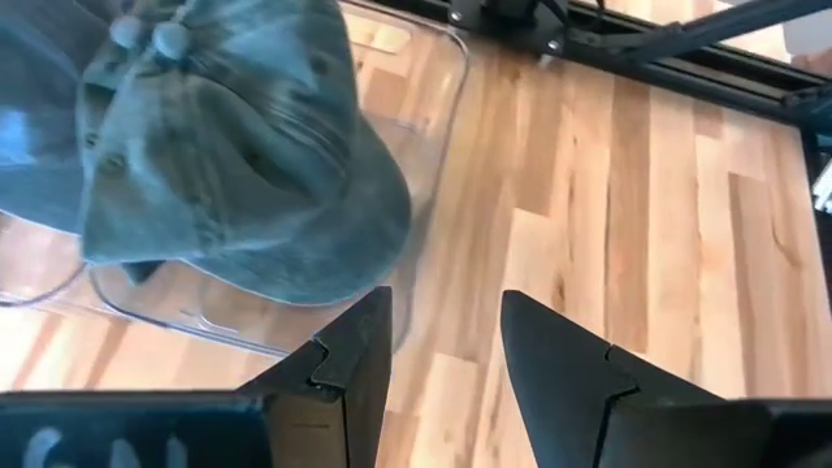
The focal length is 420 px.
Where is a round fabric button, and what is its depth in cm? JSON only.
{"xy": [172, 37], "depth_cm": 20.9}
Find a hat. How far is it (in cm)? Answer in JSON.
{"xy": [238, 170], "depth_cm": 20.5}
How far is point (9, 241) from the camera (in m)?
0.32
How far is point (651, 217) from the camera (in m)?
0.41
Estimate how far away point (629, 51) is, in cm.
44.9
